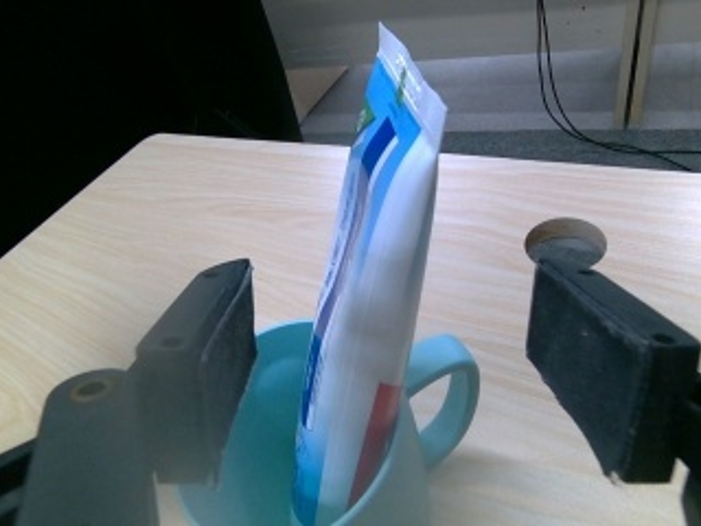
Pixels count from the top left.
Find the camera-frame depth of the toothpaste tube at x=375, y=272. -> about 115 mm
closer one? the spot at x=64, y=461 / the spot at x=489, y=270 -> the spot at x=64, y=461
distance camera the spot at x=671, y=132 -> about 1310 mm
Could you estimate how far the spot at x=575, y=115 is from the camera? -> about 1467 mm
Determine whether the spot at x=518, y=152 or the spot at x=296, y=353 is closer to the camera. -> the spot at x=296, y=353
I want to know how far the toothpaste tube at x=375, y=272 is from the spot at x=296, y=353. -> about 106 mm
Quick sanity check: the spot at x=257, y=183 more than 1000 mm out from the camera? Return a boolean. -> false
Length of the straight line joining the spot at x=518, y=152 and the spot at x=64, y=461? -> about 1547 mm
